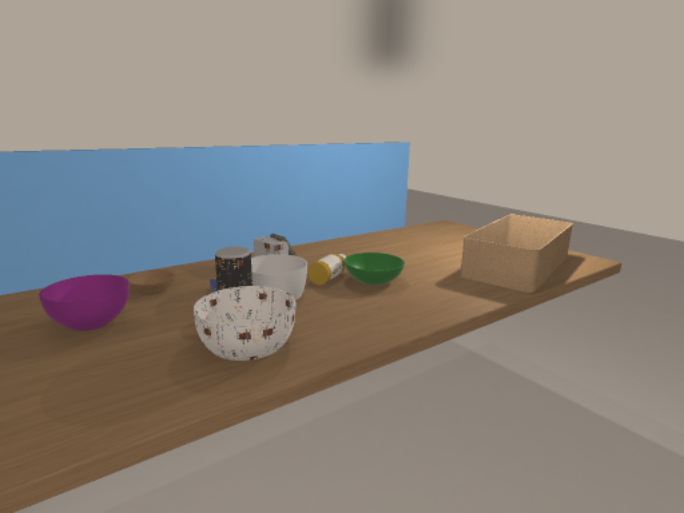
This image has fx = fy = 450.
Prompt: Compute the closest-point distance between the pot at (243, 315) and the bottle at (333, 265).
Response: Approximately 8.4 inches

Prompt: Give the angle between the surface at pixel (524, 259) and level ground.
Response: Approximately 90 deg

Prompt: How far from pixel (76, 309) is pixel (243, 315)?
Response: Approximately 10.6 inches

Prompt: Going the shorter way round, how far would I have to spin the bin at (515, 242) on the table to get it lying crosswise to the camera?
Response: Approximately 53 deg

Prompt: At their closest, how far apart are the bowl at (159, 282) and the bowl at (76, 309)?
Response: Approximately 2.2 inches

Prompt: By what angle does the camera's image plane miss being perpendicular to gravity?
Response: Approximately 73 deg

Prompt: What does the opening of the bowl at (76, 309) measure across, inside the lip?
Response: Approximately 5.1 inches

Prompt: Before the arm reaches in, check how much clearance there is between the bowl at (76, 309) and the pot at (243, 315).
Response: Approximately 5.9 inches

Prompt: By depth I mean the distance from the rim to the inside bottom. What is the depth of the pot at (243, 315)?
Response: Approximately 2.6 inches

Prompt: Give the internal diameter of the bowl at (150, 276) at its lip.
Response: Approximately 3.5 inches

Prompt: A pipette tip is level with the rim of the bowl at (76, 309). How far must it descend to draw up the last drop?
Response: Approximately 2.5 inches

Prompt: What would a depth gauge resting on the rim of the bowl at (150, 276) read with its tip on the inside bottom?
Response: Approximately 1.1 inches

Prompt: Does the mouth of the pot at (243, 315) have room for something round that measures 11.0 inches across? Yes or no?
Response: No

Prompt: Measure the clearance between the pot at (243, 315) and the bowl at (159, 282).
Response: Approximately 8.1 inches

